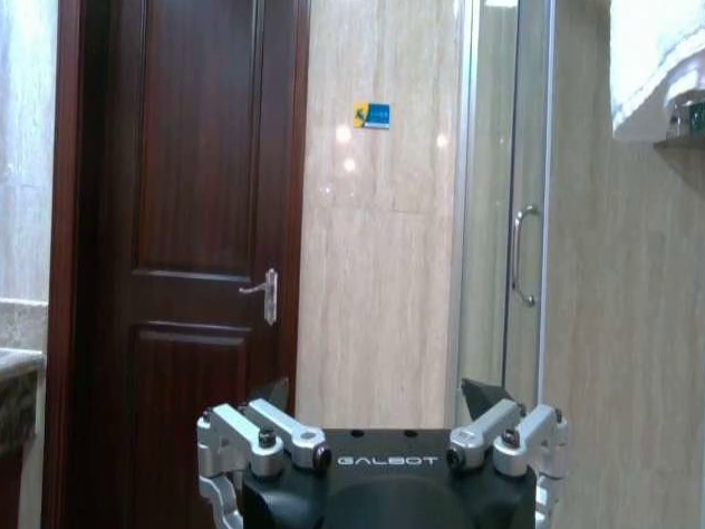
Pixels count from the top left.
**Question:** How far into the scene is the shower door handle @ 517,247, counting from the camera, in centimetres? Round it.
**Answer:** 82 cm

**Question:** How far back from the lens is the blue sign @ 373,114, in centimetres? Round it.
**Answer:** 125 cm

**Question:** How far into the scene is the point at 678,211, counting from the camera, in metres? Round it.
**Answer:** 1.25 m

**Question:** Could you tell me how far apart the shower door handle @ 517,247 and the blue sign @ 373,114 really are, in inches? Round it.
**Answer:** 25 in

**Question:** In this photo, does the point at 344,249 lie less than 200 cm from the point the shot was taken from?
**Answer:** yep

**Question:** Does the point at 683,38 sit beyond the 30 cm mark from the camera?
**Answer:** yep

